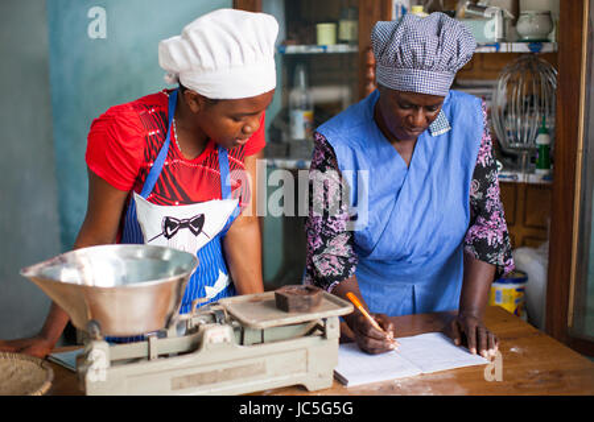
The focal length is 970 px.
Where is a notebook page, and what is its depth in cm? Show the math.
Position in the image: (437, 352)
Opposite edges: (400, 346), (487, 361)
Size in pixels = √((487 − 400)² + (361 − 346)²) = 88 px
Actual size ≈ 18.4 cm
Distance from the camera = focal length × actual size / size in pixels = 970 × 18.4 / 88 = 202.8 cm
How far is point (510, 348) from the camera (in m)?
2.04
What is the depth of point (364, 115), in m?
2.29
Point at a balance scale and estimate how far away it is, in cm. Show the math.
Position in the image: (185, 338)
Opposite edges: (21, 272), (335, 361)
Size in pixels = √((335 − 21)² + (361 − 272)²) = 326 px
Actual size ≈ 58.9 cm
Distance from the camera = focal length × actual size / size in pixels = 970 × 58.9 / 326 = 175.3 cm
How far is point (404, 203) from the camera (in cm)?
225.0
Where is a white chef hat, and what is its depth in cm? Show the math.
Position in the image: (223, 54)
Opposite edges: (159, 62), (273, 49)
Size in pixels = √((273 − 159)² + (62 − 49)²) = 115 px
Actual size ≈ 22.8 cm
Distance from the camera = focal length × actual size / size in pixels = 970 × 22.8 / 115 = 192.3 cm
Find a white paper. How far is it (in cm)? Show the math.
Position in the image: (403, 360)
Opposite edges: (334, 369), (486, 359)
Size in pixels = √((486 − 334)² + (369 − 359)²) = 152 px
Actual size ≈ 30.9 cm
Distance from the camera = focal length × actual size / size in pixels = 970 × 30.9 / 152 = 197.2 cm
